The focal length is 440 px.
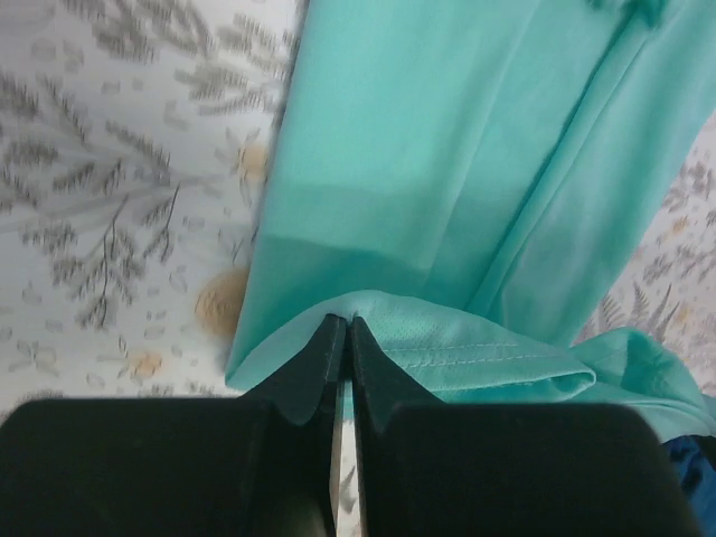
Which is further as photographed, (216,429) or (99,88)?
(99,88)

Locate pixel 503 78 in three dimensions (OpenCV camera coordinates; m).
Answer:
(0.074, -0.093, 0.209)

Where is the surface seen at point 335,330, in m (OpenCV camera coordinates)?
(-0.004, 0.016, 0.125)

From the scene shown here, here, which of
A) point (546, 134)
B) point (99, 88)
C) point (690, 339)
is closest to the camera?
point (99, 88)

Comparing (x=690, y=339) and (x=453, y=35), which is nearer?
(x=453, y=35)

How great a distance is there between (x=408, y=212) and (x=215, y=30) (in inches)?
4.55

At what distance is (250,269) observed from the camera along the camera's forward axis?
205 mm

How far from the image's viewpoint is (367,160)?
0.659 ft

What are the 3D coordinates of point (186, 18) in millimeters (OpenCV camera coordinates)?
(-58, -91, 155)

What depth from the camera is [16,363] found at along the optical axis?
7.37 inches

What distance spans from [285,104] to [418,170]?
71 mm

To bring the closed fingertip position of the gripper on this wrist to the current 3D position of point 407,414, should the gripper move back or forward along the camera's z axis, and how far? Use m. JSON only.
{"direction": "back", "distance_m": 0.116}

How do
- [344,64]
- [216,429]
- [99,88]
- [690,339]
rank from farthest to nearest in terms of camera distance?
[690,339] → [344,64] → [99,88] → [216,429]

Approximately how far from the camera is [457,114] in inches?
8.17

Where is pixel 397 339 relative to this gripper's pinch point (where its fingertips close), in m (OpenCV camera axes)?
(0.019, 0.006, 0.010)

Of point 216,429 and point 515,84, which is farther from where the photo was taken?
point 515,84

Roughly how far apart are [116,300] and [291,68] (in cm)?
12.3

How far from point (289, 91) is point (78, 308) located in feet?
0.420

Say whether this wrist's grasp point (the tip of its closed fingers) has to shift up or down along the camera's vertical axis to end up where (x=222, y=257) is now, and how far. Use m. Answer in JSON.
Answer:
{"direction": "up", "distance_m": 0.025}

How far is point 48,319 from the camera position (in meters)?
0.184

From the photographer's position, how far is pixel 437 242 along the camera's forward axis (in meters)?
0.234

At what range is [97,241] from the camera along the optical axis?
177 millimetres

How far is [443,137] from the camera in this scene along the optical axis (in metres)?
0.210

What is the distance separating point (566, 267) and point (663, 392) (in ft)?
0.296

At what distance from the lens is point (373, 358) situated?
0.336 ft

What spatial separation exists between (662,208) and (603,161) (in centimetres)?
8.0

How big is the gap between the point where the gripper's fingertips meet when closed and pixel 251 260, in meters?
0.075
